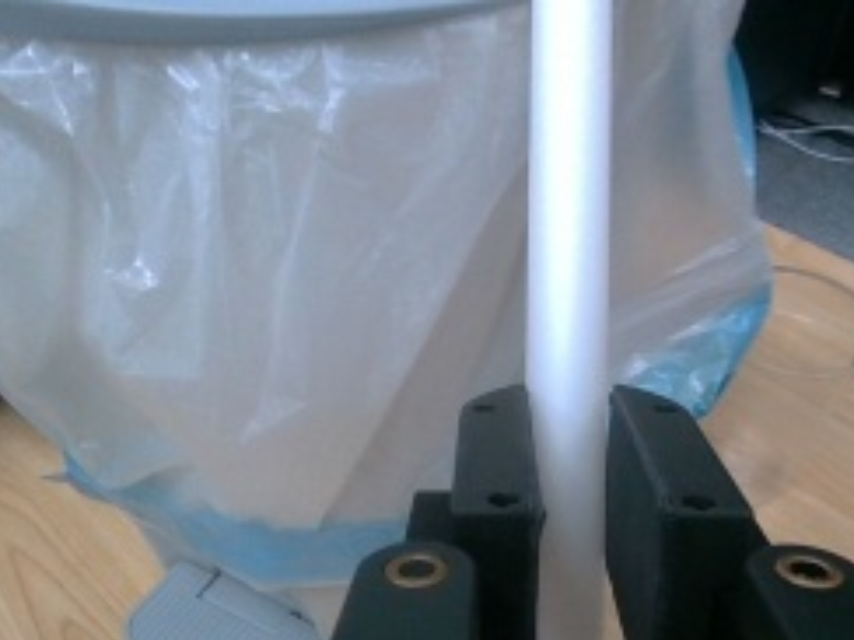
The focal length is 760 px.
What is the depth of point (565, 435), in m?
0.099
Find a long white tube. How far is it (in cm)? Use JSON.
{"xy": [561, 340], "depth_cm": 9.8}
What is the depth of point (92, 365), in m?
0.149
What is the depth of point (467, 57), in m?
0.115
